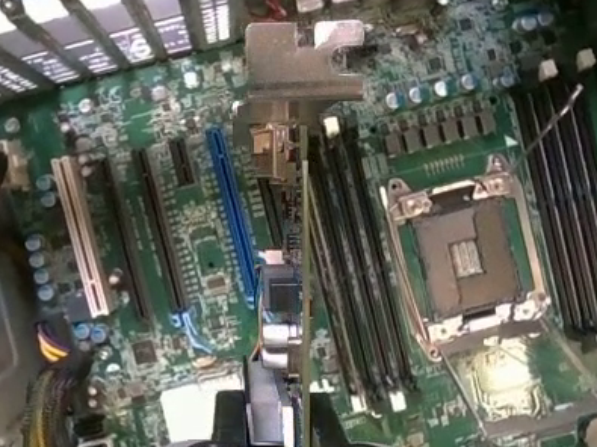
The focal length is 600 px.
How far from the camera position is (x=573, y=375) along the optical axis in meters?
0.341

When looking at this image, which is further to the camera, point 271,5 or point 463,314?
point 463,314

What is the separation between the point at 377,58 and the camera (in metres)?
0.325

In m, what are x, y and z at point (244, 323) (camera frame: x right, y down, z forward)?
(-0.030, 0.055, 0.322)

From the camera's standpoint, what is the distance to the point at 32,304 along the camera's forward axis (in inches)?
12.13

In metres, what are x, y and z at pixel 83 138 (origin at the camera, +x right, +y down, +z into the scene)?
(-0.115, -0.046, 0.310)

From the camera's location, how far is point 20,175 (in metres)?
0.294

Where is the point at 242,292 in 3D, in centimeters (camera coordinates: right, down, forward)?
(-3.1, 3.7, 32.1)

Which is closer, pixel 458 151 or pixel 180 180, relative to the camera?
pixel 180 180

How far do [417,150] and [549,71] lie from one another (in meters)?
0.075

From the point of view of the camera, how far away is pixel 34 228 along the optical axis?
1.009ft

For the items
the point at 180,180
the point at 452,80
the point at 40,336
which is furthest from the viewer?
the point at 452,80

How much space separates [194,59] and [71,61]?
69 millimetres

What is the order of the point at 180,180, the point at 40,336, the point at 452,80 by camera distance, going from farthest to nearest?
1. the point at 452,80
2. the point at 180,180
3. the point at 40,336

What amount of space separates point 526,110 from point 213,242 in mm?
180

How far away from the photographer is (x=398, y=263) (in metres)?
0.325

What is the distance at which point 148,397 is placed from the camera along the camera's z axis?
318 mm

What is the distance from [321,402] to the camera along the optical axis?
0.137 metres

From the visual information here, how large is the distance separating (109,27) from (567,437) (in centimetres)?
31.8

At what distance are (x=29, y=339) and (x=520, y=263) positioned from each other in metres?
0.266

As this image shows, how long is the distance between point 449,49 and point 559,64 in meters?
0.055

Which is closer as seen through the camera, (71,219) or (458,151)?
(71,219)

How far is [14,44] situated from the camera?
0.749ft
